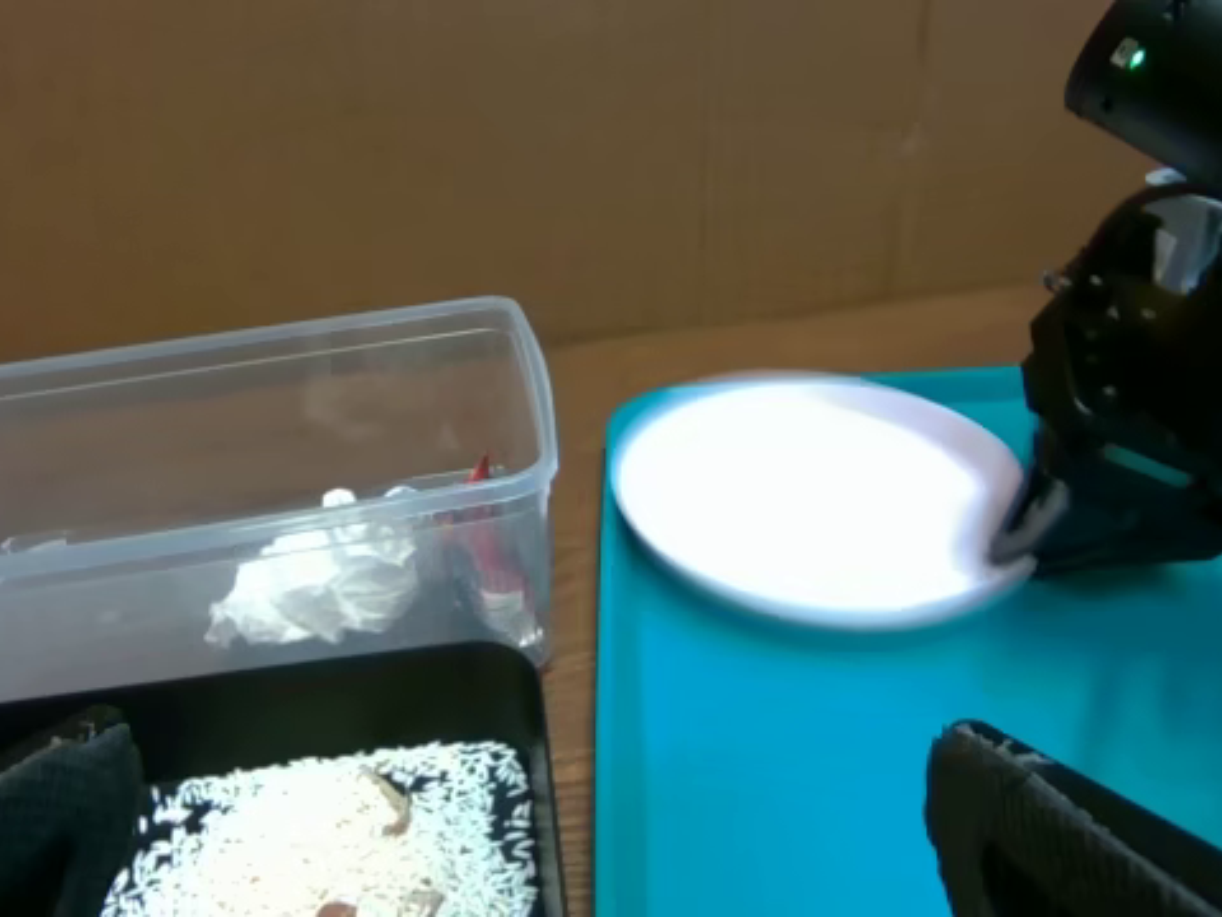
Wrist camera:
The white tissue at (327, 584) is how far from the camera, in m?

0.284 m

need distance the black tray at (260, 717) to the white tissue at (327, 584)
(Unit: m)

0.053 m

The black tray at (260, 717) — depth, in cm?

28.8 cm

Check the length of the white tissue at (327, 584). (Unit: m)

0.064 m

